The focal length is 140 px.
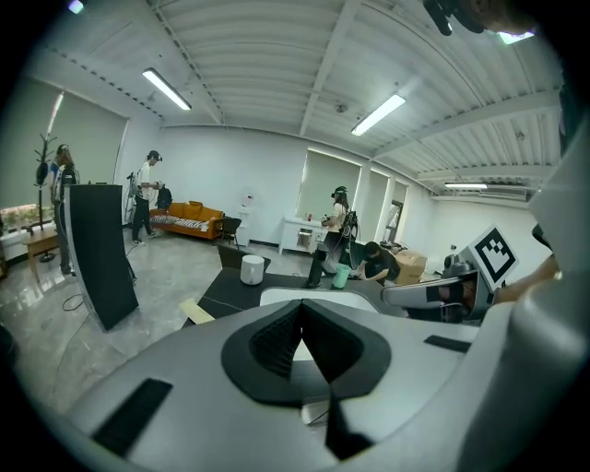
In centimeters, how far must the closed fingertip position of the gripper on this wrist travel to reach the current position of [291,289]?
45.9

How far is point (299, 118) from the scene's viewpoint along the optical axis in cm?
236.8

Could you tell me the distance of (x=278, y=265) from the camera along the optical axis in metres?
2.402

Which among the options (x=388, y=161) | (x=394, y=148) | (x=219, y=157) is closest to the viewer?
(x=394, y=148)

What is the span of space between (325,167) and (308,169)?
0.458 m

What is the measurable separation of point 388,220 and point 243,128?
485.7 cm

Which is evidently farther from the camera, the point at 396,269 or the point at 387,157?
the point at 387,157

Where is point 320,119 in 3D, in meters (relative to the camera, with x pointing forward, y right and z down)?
(2.290, 0.460, -2.249)

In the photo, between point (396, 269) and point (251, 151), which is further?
point (251, 151)

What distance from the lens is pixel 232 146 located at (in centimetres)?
277.4

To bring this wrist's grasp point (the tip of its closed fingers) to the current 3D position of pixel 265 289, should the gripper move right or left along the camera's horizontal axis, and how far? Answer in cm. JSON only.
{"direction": "left", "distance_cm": 12.8}

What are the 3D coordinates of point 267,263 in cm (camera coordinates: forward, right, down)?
(125.8, -27.1, 28.2)

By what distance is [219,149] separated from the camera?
8.980 feet

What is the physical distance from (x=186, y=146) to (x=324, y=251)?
13.457 ft

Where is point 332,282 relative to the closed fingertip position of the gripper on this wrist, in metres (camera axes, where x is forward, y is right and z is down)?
(0.523, 0.160, 0.184)

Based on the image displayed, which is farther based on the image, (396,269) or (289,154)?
(289,154)

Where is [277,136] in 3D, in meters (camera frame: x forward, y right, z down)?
(2.888, -0.472, -2.264)

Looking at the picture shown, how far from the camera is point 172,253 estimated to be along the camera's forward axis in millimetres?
1832

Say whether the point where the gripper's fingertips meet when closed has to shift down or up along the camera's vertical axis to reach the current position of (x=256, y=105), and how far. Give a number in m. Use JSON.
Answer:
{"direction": "up", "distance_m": 2.501}

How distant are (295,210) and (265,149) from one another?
1604mm

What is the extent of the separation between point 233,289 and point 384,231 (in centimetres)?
449.7

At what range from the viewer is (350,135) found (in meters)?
2.610

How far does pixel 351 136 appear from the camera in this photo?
105.04 inches

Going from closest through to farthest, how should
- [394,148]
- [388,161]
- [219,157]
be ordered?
[394,148] → [219,157] → [388,161]

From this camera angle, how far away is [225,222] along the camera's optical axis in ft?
7.515

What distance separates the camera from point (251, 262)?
18.77 inches

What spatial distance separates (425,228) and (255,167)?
5708 mm
